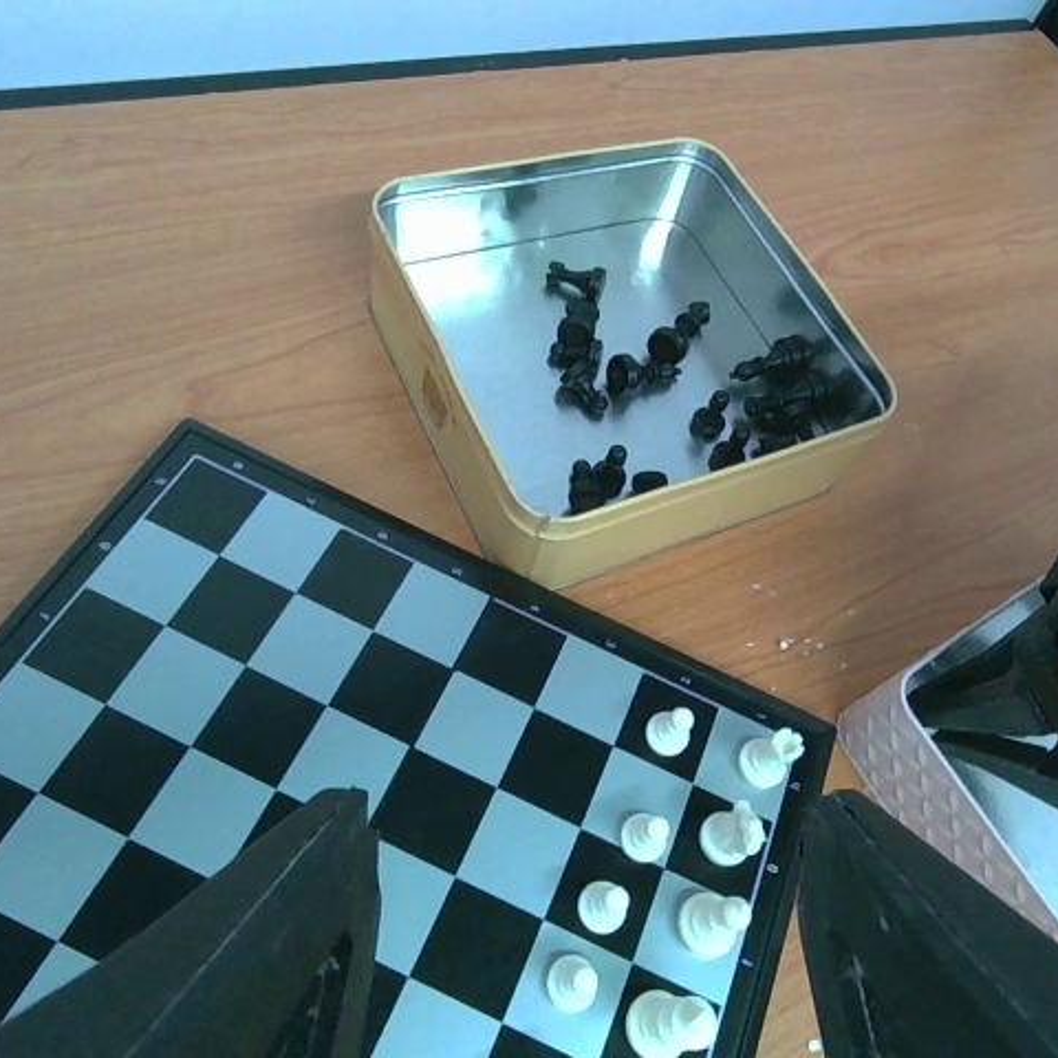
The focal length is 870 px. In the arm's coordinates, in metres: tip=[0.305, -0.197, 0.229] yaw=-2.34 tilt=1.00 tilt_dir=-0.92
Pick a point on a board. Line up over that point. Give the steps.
Board: pixel (250, 644)
Where the gripper would land: (448, 979)
Gap right in the image ≈ -0.078 m
Gap up in the image ≈ 0.103 m
Image right, in the arm's axes = (cos(yaw), sin(yaw)) = (cos(-2.34), sin(-2.34)) = (-0.696, -0.718)
Image up, in the arm's axes = (-sin(yaw), cos(yaw)) = (0.718, -0.696)
Move = gap right × image right + gap up × image up = -0.078 × (-0.696, -0.718) + 0.103 × (0.718, -0.696) = (0.128, -0.016) m
Goal = tip + move = (0.305, -0.197) + (0.128, -0.016) = (0.433, -0.213) m
Distance to move = √(0.128² + (-0.016)²) = 0.129 m
Already lined up (within 0.02 m)? 0.129 ≥ 0.02, so no
